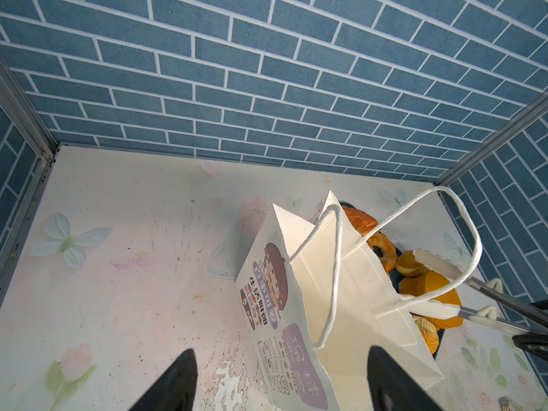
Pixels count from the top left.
- How far back from the lens is the spot at 141,114? Report lengths in cm. Number only.
= 53.8
- How far back from the lens is the spot at 23,47? Report lengths in cm. Number only.
= 42.3
- How far back from the lens is the spot at 90,39? Report lengths in cm. Number only.
= 42.6
- How far back from the lens is the spot at 432,69? Report lengths in cm. Number only.
= 53.4
- How far back from the lens is the spot at 256,310? Report lengths in cm. Number only.
= 34.8
